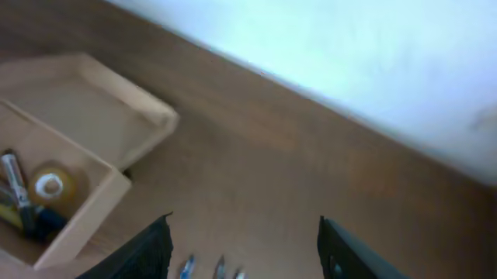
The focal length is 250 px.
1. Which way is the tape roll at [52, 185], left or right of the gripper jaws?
left
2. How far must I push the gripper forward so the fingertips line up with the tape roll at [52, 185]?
roughly 0.246 m
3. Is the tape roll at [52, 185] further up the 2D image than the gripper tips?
yes
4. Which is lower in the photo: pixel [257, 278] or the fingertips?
pixel [257, 278]
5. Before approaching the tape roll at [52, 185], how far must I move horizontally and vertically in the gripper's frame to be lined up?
left by 0.300 m / down by 0.154 m
